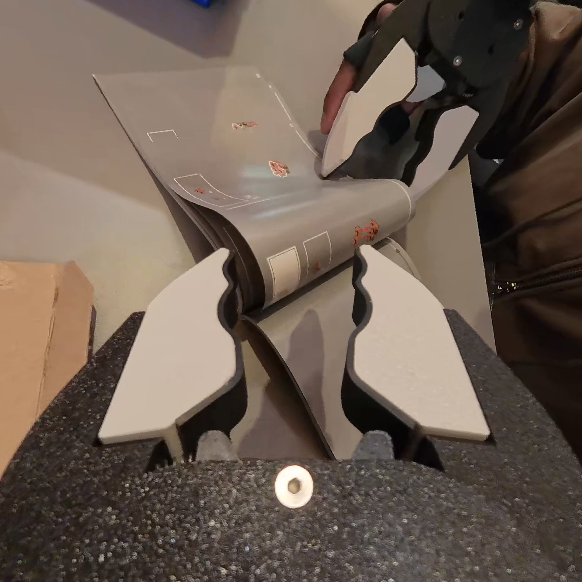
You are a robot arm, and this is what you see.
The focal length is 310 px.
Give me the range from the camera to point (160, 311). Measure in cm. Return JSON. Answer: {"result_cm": 9.3}
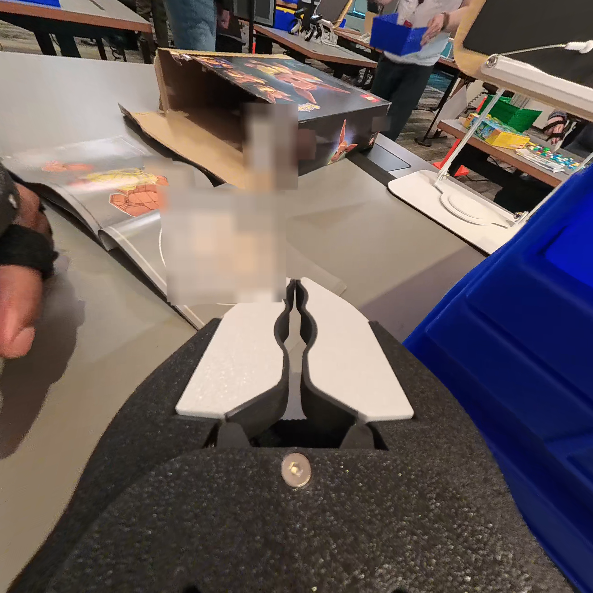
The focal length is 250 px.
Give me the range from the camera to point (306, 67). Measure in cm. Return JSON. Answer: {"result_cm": 47.7}
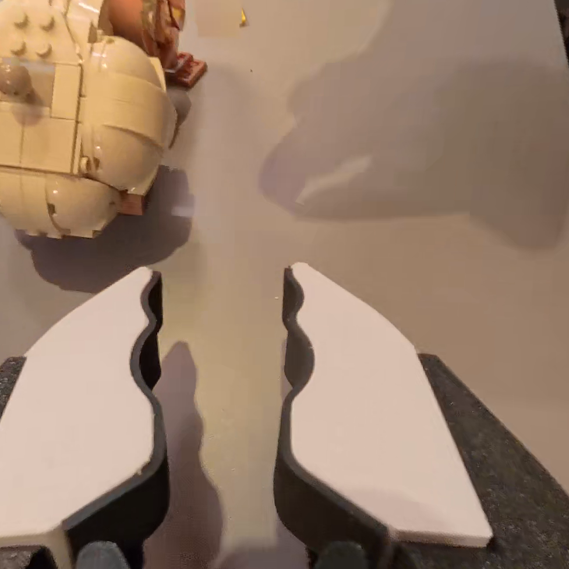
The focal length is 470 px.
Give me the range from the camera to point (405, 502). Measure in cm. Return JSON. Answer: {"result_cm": 6.7}
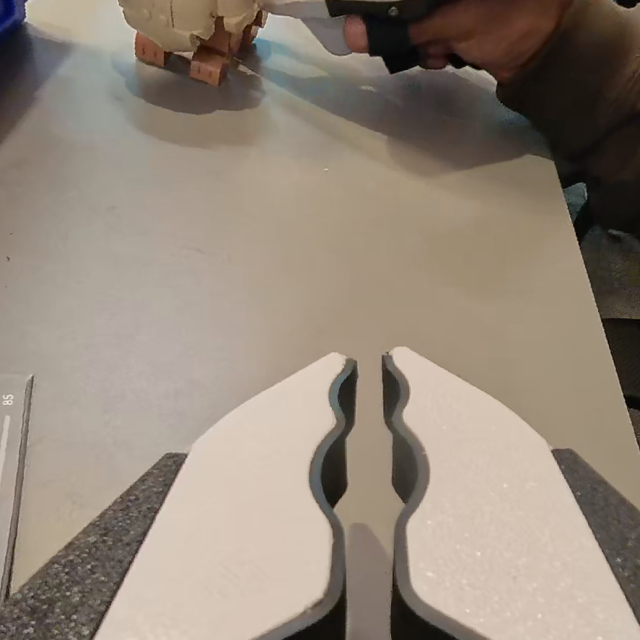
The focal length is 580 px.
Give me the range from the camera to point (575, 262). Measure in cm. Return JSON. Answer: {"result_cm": 30.7}
